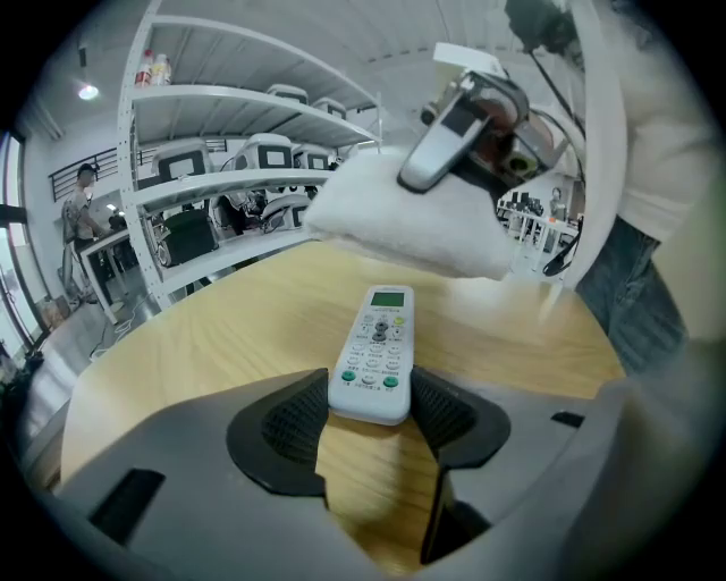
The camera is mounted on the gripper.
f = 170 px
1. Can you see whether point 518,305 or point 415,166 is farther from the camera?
point 518,305
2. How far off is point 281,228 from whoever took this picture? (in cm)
109.6
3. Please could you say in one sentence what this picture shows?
The picture shows a gripper around a white remote control on a wooden table, in a bright room with shelves of equipment.
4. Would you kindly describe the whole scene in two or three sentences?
A gripper with dark, textured finger pads is positioned around a white remote control on a light wooden table. Above the table is a second gripper-like device with a white, soft-looking item. Behind it are white shelves holding grey and white equipment, with a person standing at the left and part of another person at the right.
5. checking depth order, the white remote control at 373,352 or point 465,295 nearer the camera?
white remote control at 373,352
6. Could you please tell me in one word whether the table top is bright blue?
No
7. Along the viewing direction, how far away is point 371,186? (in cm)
11.0
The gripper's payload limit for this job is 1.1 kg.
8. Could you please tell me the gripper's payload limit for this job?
The gripper's payload limit for this job is 1.1 kg.
